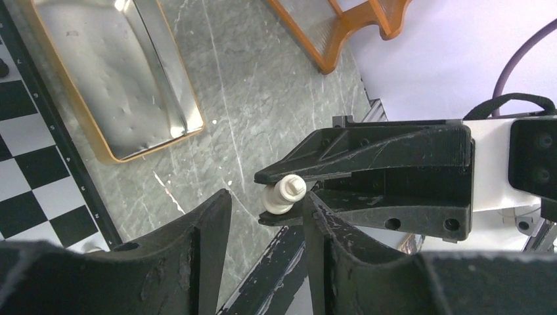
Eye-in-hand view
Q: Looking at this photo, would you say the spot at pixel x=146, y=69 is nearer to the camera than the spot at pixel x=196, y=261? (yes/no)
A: No
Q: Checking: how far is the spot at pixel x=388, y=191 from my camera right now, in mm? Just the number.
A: 189
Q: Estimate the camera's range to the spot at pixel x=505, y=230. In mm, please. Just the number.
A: 924
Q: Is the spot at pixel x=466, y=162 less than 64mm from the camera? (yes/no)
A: No
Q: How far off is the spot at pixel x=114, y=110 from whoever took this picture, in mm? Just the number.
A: 319
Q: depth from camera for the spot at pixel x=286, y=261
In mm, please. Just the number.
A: 504
